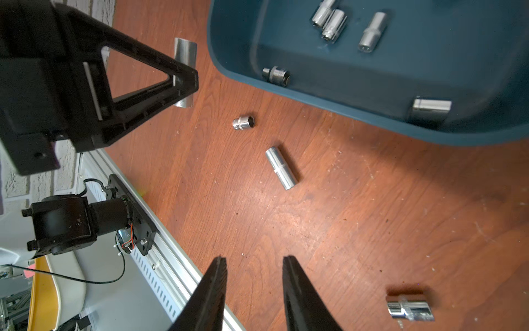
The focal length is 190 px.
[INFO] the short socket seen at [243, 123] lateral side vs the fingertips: Left.
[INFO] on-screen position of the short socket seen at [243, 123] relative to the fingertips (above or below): Above.
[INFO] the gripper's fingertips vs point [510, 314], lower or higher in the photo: Higher.
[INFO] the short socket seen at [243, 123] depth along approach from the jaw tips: 15.8 centimetres.
